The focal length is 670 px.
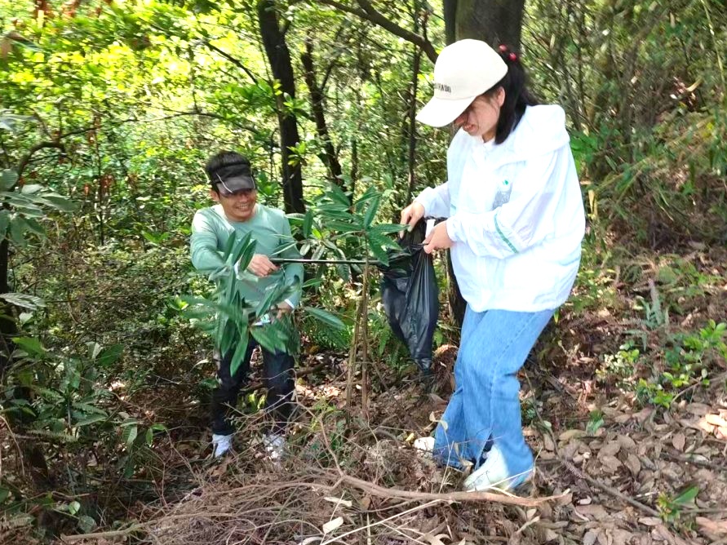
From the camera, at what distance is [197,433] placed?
3.81m

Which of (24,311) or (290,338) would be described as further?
(24,311)

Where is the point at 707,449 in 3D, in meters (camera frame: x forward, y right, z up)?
(2.83, 1.48, -0.76)

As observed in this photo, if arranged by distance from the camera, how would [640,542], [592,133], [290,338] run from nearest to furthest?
1. [640,542]
2. [290,338]
3. [592,133]

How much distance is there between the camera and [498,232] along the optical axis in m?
2.25

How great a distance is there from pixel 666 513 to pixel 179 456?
2.23 m

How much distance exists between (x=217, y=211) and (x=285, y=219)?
0.32 metres

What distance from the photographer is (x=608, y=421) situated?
3103 mm

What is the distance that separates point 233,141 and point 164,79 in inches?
28.5

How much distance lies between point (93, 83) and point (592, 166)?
3.56 metres

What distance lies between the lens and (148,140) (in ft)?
18.7

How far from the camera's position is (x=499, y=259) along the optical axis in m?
2.41

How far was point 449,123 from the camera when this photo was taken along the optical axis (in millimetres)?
2260

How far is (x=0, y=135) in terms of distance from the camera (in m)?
4.17

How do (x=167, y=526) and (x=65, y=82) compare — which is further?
(x=65, y=82)

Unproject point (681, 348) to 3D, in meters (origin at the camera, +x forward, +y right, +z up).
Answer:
(3.32, 1.61, -0.39)

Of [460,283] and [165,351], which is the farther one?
[165,351]

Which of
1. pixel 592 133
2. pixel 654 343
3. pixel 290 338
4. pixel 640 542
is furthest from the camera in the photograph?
pixel 592 133

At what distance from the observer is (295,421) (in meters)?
3.06

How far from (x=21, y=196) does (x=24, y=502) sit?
50.0 inches

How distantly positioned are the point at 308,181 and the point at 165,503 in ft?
11.8

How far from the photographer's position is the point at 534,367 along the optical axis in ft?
11.3

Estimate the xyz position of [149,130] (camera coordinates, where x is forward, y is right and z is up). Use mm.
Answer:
(5720, -1821, 1214)
